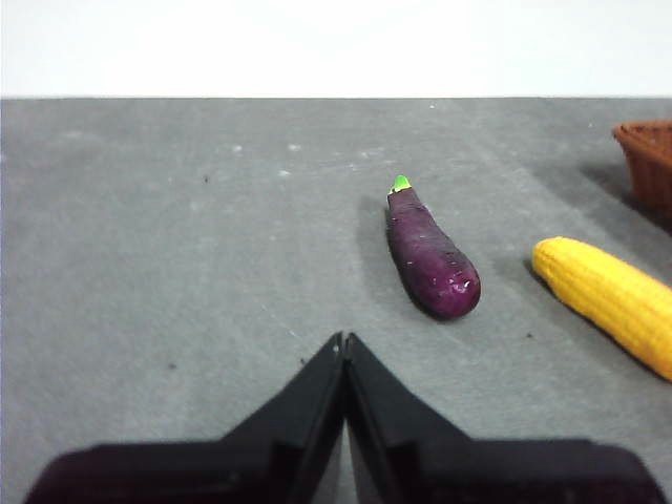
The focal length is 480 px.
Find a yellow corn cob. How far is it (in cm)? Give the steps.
Position in the image: (626, 301)
Endpoints: (595, 323), (636, 269)
Span in the image = sqrt((636 - 595)^2 + (323 - 269)^2) = 68 px
True span ≈ 4.3 cm
Depth = focal length * true span / span in the image = 480 * 4.3 / 68 = 30.4 cm
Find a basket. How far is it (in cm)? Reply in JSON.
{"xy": [645, 141], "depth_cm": 43.8}
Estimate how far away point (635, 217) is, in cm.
44.9
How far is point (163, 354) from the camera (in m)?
0.270
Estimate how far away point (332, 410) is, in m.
0.100
